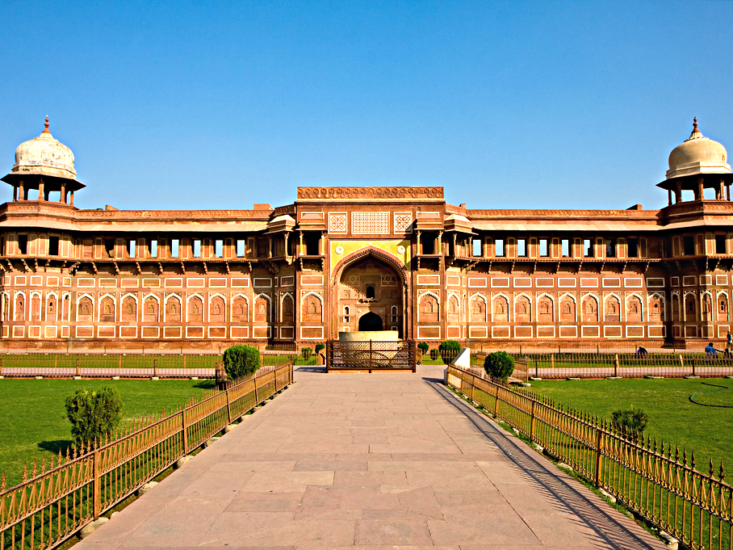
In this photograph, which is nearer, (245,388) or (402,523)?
(402,523)

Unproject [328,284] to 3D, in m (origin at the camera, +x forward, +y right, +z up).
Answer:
(28.79, -1.99, -0.51)

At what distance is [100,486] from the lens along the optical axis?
5.71 meters

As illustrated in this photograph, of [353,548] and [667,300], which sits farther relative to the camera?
[667,300]

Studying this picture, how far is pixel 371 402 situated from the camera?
1198cm

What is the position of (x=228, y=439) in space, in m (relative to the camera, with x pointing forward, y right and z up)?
(8.35, -2.08, -2.48)

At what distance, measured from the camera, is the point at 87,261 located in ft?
101

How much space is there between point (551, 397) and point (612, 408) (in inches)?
71.1

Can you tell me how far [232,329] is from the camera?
3080 cm

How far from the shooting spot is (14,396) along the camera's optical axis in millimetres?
13975

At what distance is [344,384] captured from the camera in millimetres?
15632

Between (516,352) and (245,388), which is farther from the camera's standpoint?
(516,352)

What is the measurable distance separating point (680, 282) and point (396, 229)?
15953mm

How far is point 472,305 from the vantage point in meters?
30.3

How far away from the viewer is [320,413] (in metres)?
10.5

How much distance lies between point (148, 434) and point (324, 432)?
10.1 feet

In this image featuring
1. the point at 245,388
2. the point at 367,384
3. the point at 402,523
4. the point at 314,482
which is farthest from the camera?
the point at 367,384

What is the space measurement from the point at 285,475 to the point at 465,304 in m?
24.7

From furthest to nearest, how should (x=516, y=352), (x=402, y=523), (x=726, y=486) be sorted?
(x=516, y=352), (x=402, y=523), (x=726, y=486)

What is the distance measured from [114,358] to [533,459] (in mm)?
17605

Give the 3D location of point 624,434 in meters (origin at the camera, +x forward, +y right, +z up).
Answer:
(5.85, 2.76, -1.71)

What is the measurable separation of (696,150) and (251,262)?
83.5 ft

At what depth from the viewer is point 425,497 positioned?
5556 millimetres
